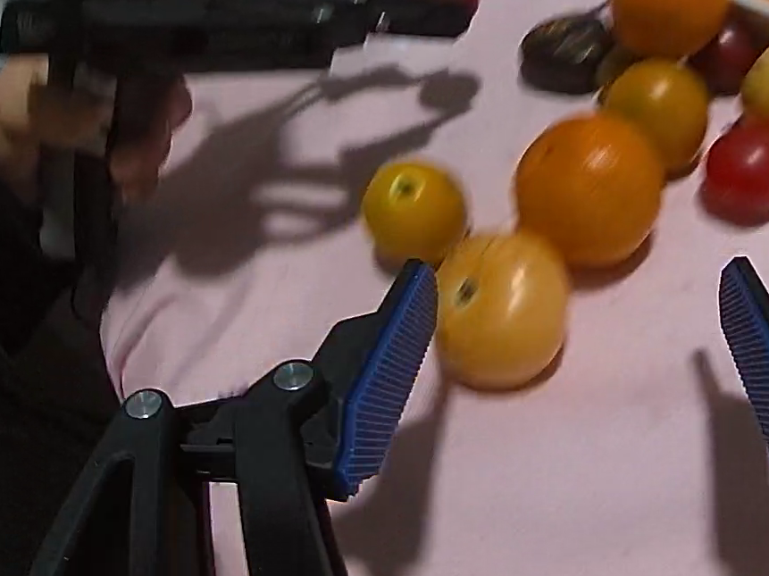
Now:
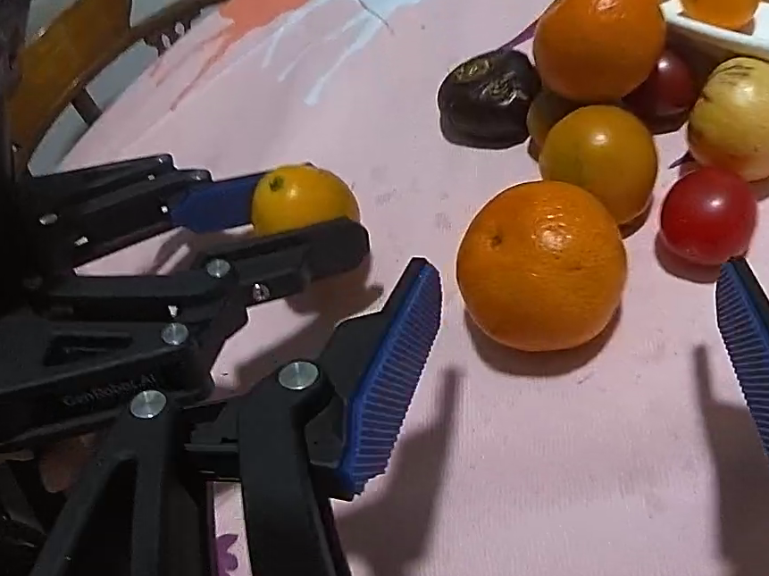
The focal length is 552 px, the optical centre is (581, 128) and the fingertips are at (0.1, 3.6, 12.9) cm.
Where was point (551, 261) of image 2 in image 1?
[595, 179]
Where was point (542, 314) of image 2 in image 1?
[581, 226]
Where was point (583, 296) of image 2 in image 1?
[619, 217]
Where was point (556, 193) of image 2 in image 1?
[608, 126]
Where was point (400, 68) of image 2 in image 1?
[487, 23]
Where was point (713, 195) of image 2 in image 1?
[753, 149]
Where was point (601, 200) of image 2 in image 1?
[650, 140]
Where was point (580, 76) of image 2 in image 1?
[646, 34]
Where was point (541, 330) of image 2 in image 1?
[578, 242]
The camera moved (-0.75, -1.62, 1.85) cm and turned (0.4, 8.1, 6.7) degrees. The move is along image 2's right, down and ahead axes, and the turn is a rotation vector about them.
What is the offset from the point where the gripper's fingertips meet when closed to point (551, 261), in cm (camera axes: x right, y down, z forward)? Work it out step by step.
In image 1: (595, 179)
Lens distortion: small
Corrected for the turn = (595, 179) rotated by (-0.4, -8.1, -6.7) degrees = (523, 186)
Disparity in y = 186 - 261 = -75 px
Pixels from centre = 186 - 128 = 58 px
Depth = (focal length × move down - pixels from centre × move ahead) / disparity = (552 × (-1.62) - 58 × 1.85) / (-75) = (-894.24 - 107.3) / (-75) = -1001.54 / (-75) = 13.4 cm
Right of the camera = (x - centre x) × depth / focal length = (551 - 581) × 13.4 / 552 = -0.7 cm
Down from the camera = (y - centre y) × depth / focal length = (261 - 128) × 13.4 / 552 = 3.2 cm
Offset = (right, down, depth) - fingertips = (-0.7, 3.2, 13.4) - (0.1, 3.6, 12.9) = (-0.8, -0.4, 0.5) cm
Would the fingertips close on that exact spot? yes
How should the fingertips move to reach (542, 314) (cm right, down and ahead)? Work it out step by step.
In image 1: (581, 226)
Lens distortion: small
Corrected for the turn = (581, 226) rotated by (-0.4, -8.1, -6.7) degrees = (514, 235)
Disparity in y = 235 - 314 = -79 px
Pixels from centre = 235 - 128 = 107 px
Depth = (focal length × move down - pixels from centre × move ahead) / disparity = (552 × (-1.62) - 107 × 1.85) / (-79) = (-894.24 - 197.95) / (-79) = -1092.19 / (-79) = 13.8 cm
Right of the camera ≈ -1.0 cm
Down from the camera ≈ 4.9 cm
Offset = (right, down, depth) - fingertips = (-1.0, 4.9, 13.8) - (0.1, 3.6, 12.9) = (-1.1, 1.3, 0.9) cm
Would the fingertips close on that exact spot? maybe
